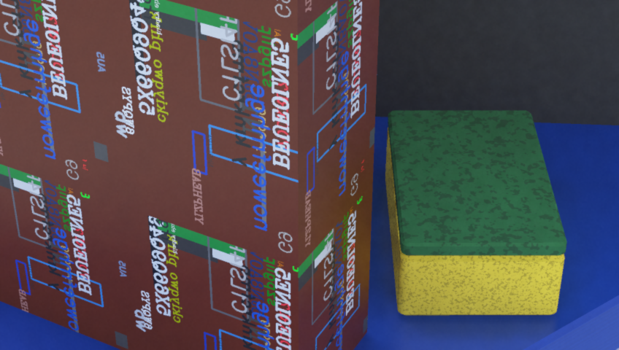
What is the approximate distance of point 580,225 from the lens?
530 mm

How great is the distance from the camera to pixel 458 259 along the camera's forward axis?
0.466 metres

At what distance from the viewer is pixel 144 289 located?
441 millimetres

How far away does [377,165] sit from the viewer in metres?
0.566

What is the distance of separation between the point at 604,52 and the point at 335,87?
0.227m

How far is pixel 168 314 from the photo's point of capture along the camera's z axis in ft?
1.449

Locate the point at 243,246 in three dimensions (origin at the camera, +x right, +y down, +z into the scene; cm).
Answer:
(-2.1, 2.3, 40.5)

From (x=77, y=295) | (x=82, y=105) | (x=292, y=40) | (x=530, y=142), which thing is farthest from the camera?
(x=530, y=142)

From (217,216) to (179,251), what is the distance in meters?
0.026

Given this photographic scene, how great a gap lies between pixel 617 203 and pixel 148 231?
0.719 ft

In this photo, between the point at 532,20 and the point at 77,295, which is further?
the point at 532,20

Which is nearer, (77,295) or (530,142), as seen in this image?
(77,295)

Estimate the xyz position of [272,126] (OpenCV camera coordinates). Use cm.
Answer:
(-1.1, -1.4, 37.3)

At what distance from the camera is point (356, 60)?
393 millimetres

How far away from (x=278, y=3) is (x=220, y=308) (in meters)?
0.122

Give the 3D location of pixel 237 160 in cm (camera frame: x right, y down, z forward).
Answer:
(-2.2, -0.4, 38.7)

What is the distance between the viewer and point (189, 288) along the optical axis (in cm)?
42.9

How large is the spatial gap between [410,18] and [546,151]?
8.6cm

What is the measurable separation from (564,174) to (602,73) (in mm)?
54

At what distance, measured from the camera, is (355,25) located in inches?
15.15

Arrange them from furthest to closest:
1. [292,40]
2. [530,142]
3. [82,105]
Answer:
[530,142] > [82,105] > [292,40]

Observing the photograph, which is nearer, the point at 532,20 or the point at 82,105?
the point at 82,105

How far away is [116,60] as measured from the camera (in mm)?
391
